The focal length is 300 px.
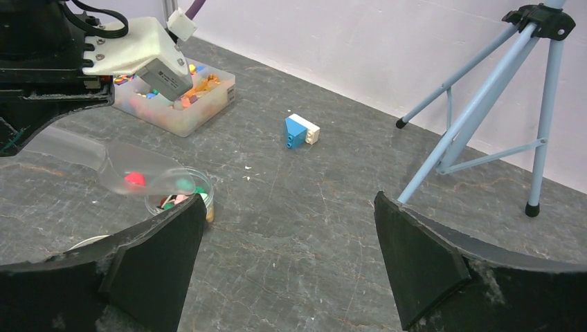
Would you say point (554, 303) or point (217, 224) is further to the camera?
point (217, 224)

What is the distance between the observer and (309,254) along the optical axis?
1.324 feet

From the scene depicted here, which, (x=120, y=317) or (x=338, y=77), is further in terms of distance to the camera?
(x=338, y=77)

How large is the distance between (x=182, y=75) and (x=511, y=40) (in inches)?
23.59

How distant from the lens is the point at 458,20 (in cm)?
56.7

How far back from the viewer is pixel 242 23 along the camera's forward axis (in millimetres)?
806

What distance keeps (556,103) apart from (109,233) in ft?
2.519

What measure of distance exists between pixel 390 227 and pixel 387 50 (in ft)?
2.062

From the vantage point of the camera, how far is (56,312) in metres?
0.058

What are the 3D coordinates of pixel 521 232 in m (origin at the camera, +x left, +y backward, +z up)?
(-0.376, -0.486, -0.108)

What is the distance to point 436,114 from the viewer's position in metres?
0.669

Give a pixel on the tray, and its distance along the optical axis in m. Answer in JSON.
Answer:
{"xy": [197, 114], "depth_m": 0.549}

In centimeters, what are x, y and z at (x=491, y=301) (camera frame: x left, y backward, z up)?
(-4.2, -6.3, -2.8)

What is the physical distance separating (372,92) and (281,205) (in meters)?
0.418

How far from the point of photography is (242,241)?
0.404 metres

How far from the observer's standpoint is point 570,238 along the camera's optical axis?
0.492 metres

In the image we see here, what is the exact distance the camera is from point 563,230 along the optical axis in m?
0.503

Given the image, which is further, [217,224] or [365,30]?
[365,30]
